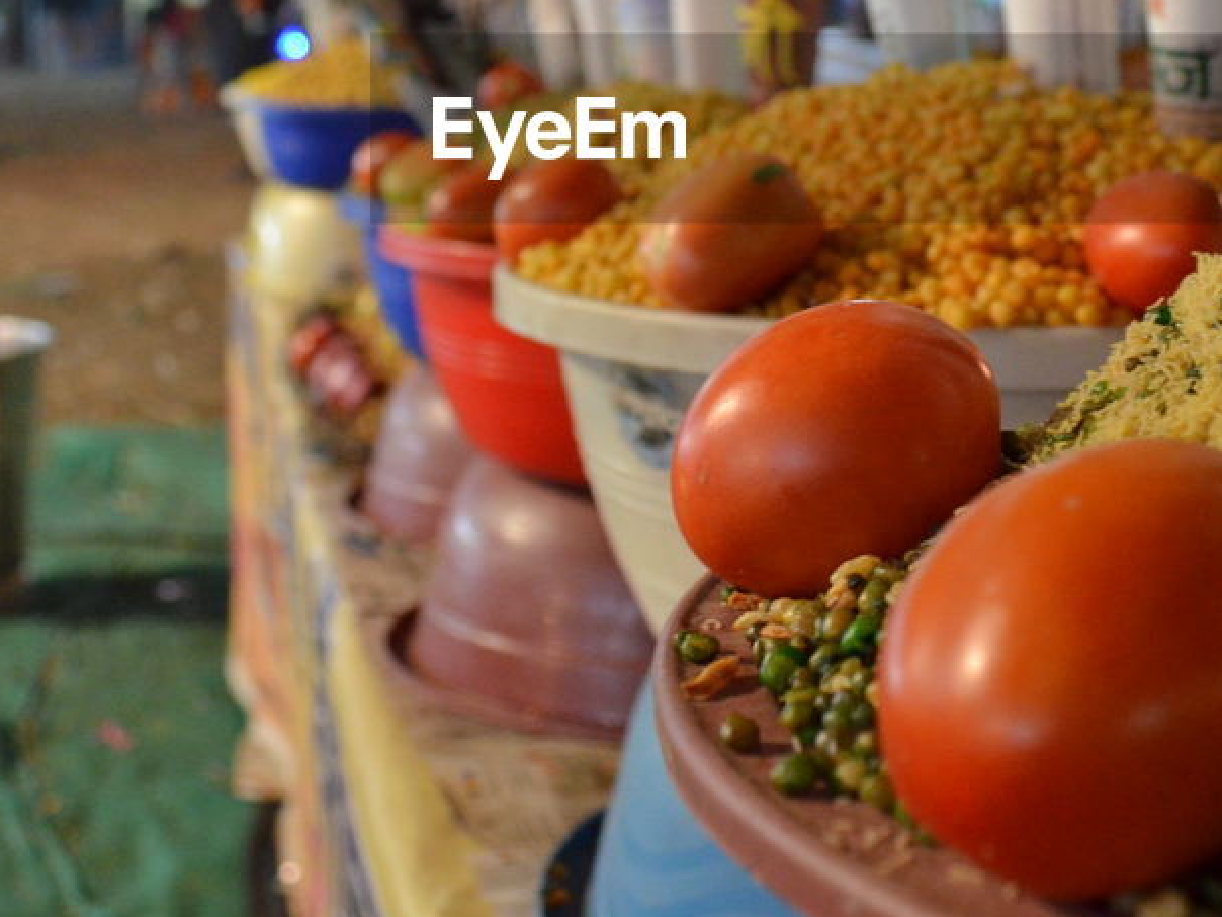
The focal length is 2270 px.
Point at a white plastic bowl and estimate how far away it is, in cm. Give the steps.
Pixel: (668, 375)
Edges: (571, 415), (1103, 359)
Apparent span = √((1103 − 571)² + (415 − 359)²) = 535 px
Physical span ≈ 22.4 cm
Depth = focal length × physical span / apparent span = 2270 × 22.4 / 535 = 95.0 cm
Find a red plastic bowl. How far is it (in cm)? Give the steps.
Pixel: (488, 359)
Edges: (403, 227), (563, 484)
Apparent span = √((563 − 403)² + (484 − 227)²) = 303 px
Physical span ≈ 15.8 cm
Depth = focal length × physical span / apparent span = 2270 × 15.8 / 303 = 118.4 cm
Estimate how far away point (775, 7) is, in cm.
134.5
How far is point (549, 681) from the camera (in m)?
1.11
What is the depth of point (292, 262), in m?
2.05
